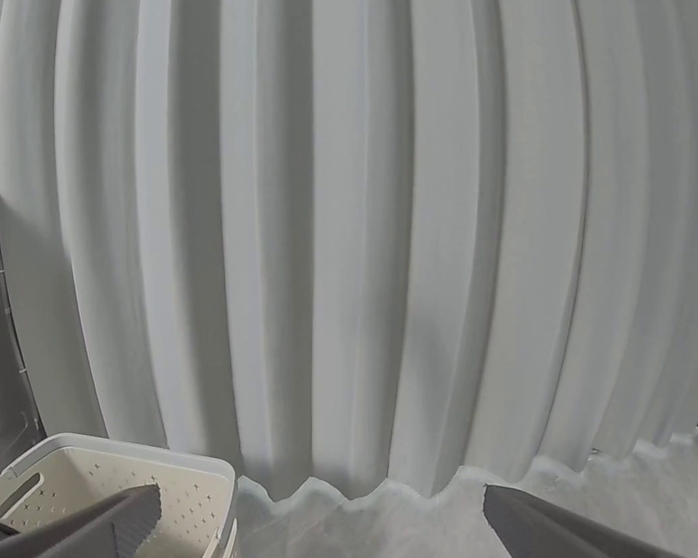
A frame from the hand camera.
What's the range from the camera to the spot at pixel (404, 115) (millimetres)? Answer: 656 millimetres
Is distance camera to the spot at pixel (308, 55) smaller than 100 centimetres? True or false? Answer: True
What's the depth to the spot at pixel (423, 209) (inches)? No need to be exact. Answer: 28 inches
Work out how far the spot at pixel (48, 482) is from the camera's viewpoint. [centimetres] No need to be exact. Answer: 40 centimetres
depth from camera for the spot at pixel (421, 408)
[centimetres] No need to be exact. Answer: 76 centimetres
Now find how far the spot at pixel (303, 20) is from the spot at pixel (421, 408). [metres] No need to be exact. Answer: 0.87 metres
